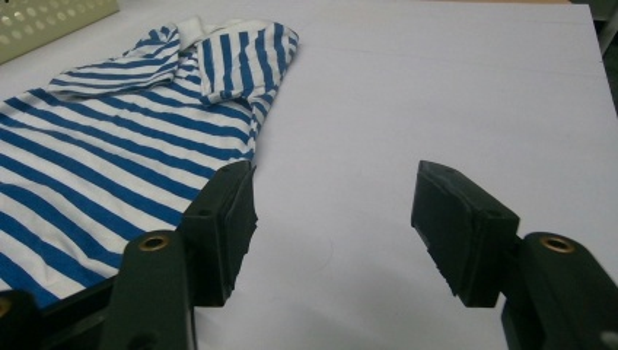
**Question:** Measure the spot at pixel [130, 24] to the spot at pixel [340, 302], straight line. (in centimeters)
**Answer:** ~47.8 cm

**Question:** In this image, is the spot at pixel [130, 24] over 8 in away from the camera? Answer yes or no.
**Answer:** yes

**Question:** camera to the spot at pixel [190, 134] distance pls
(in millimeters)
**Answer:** Around 237 mm.

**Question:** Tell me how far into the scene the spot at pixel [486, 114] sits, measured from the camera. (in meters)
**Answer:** Close to 0.222 m.

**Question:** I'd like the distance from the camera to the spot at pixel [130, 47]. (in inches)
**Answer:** Somewhere near 14.9 in.

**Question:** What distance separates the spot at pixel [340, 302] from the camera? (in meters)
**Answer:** Approximately 0.142 m.

